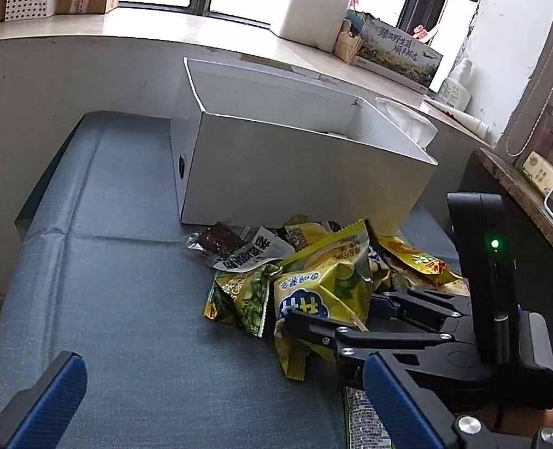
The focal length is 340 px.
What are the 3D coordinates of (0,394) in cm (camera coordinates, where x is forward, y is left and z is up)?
(14.2, 17.8, -10.9)

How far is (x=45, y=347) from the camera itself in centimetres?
18.2

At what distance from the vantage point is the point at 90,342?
201mm

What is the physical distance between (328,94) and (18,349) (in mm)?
509

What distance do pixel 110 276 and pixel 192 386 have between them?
4.51 inches

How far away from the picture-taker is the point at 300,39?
0.832 meters

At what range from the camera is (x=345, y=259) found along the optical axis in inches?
9.66

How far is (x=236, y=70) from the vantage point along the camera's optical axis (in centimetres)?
43.1

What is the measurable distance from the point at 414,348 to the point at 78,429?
20.9 centimetres

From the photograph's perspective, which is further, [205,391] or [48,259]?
[48,259]

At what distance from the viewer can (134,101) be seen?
19.02 inches

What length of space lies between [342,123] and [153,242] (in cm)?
37.7

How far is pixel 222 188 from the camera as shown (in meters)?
0.311

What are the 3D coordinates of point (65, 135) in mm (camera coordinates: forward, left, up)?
(476, 351, 163)

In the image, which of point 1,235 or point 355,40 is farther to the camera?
point 355,40

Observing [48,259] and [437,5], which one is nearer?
[48,259]

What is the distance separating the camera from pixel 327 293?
8.88 inches
